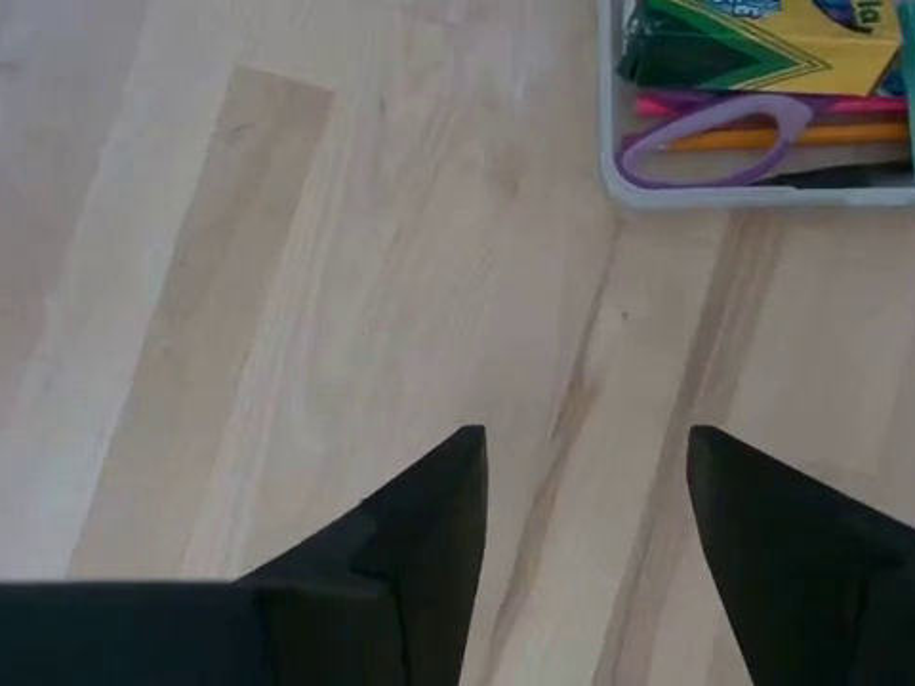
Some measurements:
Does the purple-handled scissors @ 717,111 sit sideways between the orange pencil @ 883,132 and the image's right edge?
no
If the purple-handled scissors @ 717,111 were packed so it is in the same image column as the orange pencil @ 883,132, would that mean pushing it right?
yes
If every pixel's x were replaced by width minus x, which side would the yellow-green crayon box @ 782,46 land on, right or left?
left
